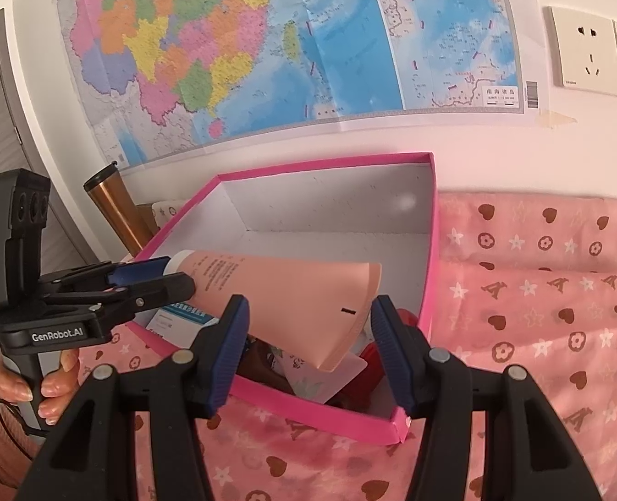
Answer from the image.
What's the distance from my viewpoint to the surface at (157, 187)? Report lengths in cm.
56.7 centimeters
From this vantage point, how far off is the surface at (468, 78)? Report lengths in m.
0.202 meters
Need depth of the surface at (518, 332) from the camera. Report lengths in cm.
19.1 centimeters
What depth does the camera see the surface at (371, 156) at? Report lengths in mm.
275 millimeters
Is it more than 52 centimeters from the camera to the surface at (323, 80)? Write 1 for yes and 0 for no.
0
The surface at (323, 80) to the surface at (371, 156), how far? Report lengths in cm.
10.3 centimeters
